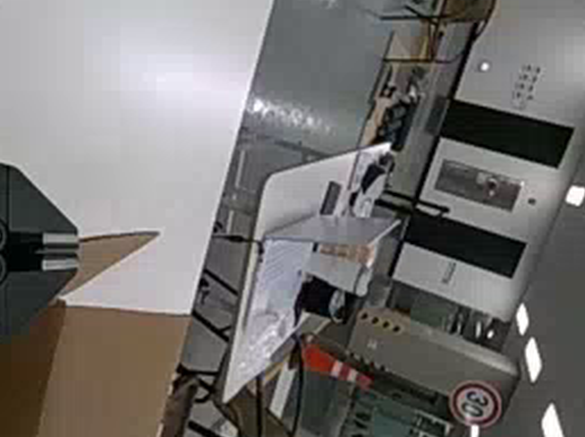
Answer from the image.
Measured side to side, is the round sign larger than 0.2 meters?
=> yep
